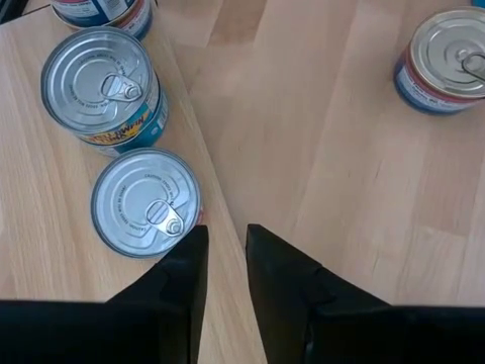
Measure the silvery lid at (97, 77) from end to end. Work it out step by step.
Physical size ~ 8.4 cm
Endpoints: (56, 119), (136, 39)
Apparent size = sqrt((136 - 56)**2 + (119 - 39)**2) = 113 px
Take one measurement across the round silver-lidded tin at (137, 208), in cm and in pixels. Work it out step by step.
Physical size ~ 8.5 cm
Endpoints: (105, 241), (184, 162)
Apparent size = sqrt((184 - 105)**2 + (241 - 162)**2) = 112 px
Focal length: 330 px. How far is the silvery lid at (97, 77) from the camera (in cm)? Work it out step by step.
Depth = focal length * physical size / apparent size = 330 * 8.4 / 113 = 24.5 cm
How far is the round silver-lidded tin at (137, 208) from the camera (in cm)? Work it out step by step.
Depth = focal length * physical size / apparent size = 330 * 8.5 / 112 = 25.0 cm
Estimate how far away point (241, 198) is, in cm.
31.5
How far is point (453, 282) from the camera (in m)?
0.27
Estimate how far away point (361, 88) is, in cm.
32.2
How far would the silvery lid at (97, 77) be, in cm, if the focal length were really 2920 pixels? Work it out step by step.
Depth = focal length * physical size / apparent size = 2920 * 8.4 / 113 = 217.1 cm
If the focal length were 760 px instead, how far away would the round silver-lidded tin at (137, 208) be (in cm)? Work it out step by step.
Depth = focal length * physical size / apparent size = 760 * 8.5 / 112 = 57.7 cm
